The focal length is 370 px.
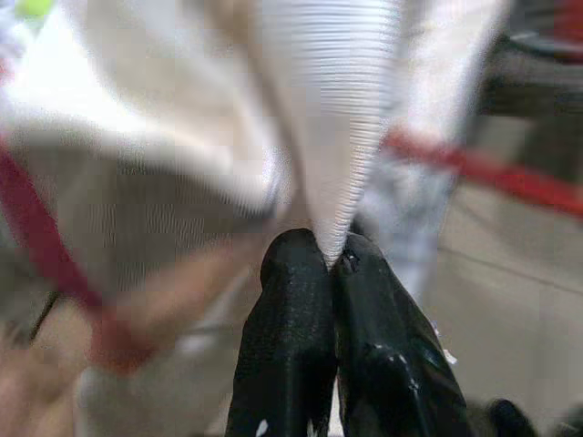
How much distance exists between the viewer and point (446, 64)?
0.891 feet

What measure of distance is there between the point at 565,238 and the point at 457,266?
283mm

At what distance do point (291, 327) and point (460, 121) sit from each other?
9.09 inches

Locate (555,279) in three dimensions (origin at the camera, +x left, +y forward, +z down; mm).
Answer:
(-636, 903, 149)

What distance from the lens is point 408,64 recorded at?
0.279 metres

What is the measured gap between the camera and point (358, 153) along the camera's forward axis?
0.237ft

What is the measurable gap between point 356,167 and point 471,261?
99.0 centimetres

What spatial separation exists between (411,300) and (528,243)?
1059 millimetres

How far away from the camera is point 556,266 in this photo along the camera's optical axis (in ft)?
3.009

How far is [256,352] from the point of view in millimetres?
61

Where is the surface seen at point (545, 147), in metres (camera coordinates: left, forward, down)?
(-0.673, 0.993, -0.194)

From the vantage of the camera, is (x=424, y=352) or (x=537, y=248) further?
(x=537, y=248)

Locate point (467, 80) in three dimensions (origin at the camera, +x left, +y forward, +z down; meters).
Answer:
(-0.122, 0.261, -0.098)

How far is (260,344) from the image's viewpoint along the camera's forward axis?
2.40 inches

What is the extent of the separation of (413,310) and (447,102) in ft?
0.742

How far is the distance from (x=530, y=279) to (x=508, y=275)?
50 millimetres

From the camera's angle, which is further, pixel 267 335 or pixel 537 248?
pixel 537 248

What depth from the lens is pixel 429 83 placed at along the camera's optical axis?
26.4 cm

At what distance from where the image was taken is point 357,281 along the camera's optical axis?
68 millimetres

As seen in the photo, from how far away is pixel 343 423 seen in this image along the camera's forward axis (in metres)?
0.061
